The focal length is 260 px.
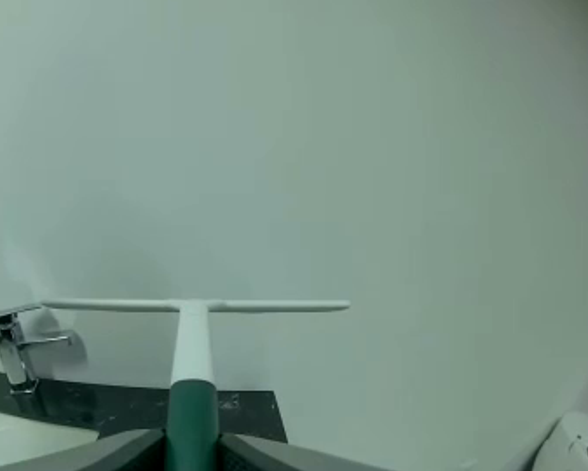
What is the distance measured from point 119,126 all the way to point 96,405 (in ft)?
1.538

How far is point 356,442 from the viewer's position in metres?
0.485

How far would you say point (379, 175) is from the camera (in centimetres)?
45.5

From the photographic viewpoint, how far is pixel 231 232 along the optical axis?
1.308 feet

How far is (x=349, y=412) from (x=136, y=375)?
427 millimetres

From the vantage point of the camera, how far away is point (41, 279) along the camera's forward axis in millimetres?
315

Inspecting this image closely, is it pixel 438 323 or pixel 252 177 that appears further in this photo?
pixel 438 323

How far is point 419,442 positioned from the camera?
21.17 inches

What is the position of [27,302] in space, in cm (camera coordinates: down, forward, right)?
(9.9, 30.5, -47.7)

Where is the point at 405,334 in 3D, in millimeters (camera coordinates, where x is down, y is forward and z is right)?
(172, 488, 218)

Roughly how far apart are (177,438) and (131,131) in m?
0.423

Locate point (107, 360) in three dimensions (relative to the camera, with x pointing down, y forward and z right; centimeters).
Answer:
(21.6, 34.8, -32.2)

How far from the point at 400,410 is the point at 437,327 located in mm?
193

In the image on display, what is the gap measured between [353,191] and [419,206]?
0.419ft

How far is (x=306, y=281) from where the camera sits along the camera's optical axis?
43.2 centimetres

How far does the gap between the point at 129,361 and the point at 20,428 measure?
0.241m

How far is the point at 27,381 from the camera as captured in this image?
25.5 cm

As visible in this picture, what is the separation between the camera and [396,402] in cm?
50.1

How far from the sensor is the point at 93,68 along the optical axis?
33.1 centimetres

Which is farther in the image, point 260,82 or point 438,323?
point 438,323

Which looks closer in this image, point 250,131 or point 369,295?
point 250,131
